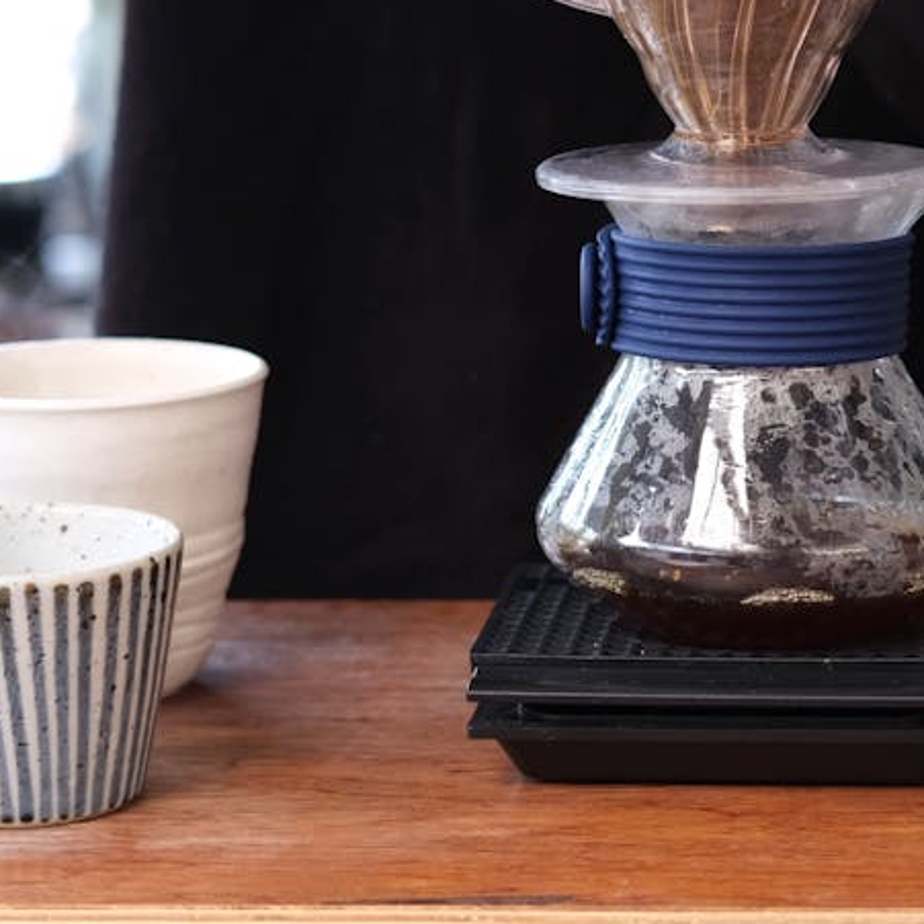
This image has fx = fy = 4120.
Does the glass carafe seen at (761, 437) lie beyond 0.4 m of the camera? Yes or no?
yes
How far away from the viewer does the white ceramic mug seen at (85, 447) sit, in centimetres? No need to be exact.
103 cm
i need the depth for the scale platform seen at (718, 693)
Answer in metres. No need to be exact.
0.99 m
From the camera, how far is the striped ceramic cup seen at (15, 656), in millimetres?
960 mm
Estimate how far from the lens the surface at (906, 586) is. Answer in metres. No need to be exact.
1.02 m
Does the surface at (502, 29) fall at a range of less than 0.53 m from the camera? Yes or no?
no
